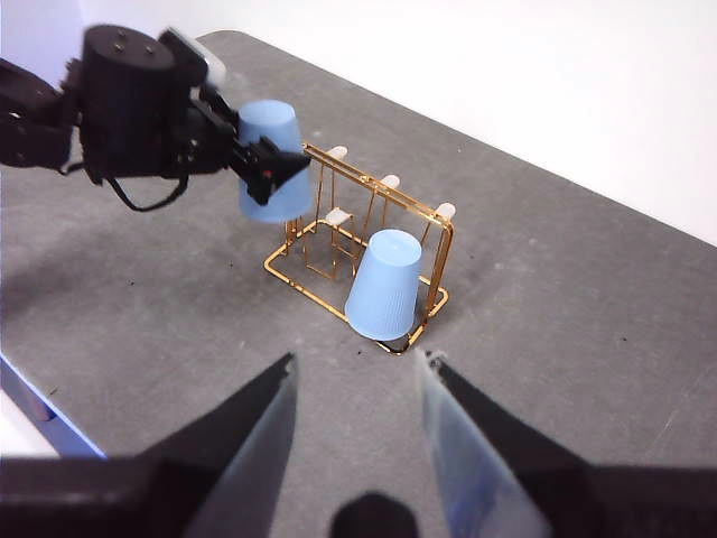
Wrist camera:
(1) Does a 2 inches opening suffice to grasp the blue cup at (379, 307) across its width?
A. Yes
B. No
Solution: B
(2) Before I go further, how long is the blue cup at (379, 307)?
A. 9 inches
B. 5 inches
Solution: B
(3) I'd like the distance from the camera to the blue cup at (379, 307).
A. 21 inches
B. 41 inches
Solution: A
